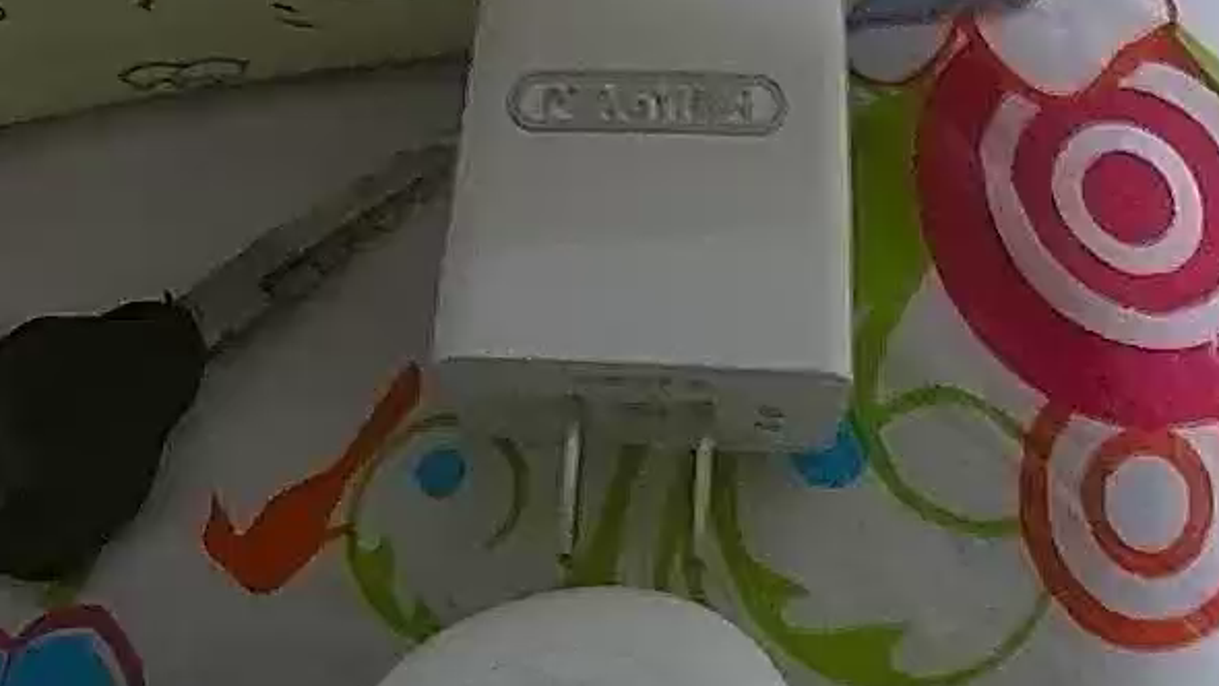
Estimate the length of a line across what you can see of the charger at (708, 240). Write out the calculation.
Real span ~ 3.8 cm
Edge pixels: (447, 240), (850, 240)
Span in the image = 850 - 447 = 403 px
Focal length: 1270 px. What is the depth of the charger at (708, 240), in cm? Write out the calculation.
Distance = focal length * real span / span in the image = 1270 * 3.8 / 403 = 12.0 cm
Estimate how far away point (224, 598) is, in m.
0.137
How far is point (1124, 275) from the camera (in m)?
0.138
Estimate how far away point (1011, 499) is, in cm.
13.3
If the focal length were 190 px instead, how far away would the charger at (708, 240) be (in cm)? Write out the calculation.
Distance = focal length * real span / span in the image = 190 * 3.8 / 403 = 1.8 cm
